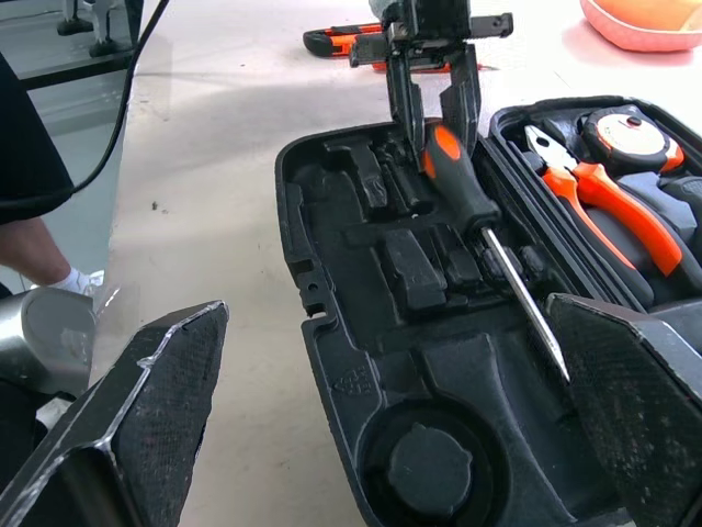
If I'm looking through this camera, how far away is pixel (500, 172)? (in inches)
Pixel (500, 172) lies at roughly 9.9 inches from the camera.
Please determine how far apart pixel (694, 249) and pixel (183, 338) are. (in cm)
Measured point to point, pixel (694, 249) and pixel (183, 338) are 27.0 centimeters apart.
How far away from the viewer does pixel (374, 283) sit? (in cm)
Pixel (374, 283) appears at a camera distance of 22.1 centimeters.
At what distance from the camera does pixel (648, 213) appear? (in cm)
Pixel (648, 213) is at a depth of 23.5 centimeters.
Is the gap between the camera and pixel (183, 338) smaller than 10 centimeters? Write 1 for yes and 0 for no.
1
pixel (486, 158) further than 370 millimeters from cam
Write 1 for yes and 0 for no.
0
